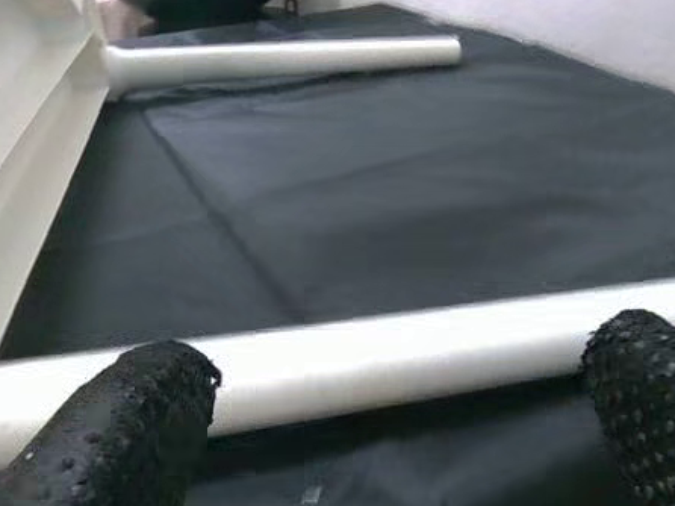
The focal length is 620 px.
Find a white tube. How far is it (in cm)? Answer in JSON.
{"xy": [132, 67], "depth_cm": 61.8}
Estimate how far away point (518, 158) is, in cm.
47.5
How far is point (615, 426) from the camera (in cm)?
9.0
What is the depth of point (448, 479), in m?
0.231
